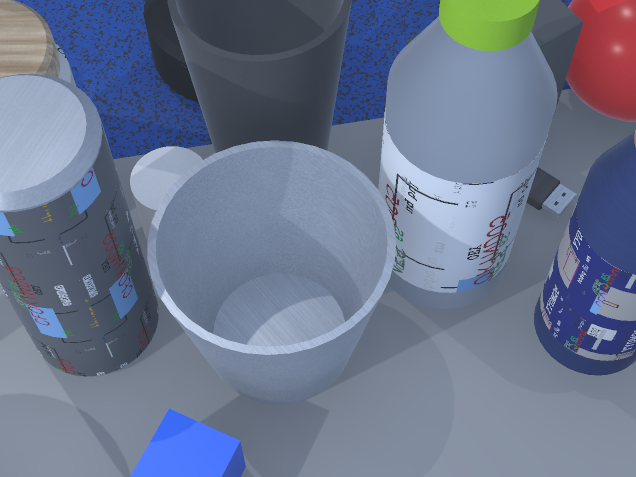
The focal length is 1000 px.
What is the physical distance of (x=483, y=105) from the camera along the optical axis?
1.054 ft

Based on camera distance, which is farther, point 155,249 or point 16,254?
point 155,249

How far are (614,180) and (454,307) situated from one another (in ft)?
0.387

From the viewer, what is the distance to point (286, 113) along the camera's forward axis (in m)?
0.385

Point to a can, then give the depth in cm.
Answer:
[50,218], 30.8 cm

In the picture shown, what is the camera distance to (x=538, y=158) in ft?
1.167

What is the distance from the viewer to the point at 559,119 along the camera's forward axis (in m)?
0.478

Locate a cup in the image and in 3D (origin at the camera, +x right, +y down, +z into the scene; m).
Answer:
(273,264), at (-0.019, 0.011, 0.426)

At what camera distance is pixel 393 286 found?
0.429 m

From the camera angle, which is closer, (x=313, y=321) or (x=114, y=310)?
(x=114, y=310)

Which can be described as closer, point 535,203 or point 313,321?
point 313,321

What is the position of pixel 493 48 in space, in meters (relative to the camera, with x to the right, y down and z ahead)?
(0.054, -0.058, 0.307)

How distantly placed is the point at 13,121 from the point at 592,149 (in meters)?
0.273

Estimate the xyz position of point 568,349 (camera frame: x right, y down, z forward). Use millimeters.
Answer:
(100, 44, 401)

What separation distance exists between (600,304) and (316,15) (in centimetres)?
16.0

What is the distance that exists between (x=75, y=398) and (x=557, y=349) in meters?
0.197

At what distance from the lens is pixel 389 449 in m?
0.395

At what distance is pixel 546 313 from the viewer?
1.319ft

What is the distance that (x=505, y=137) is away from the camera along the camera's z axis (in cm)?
32.9
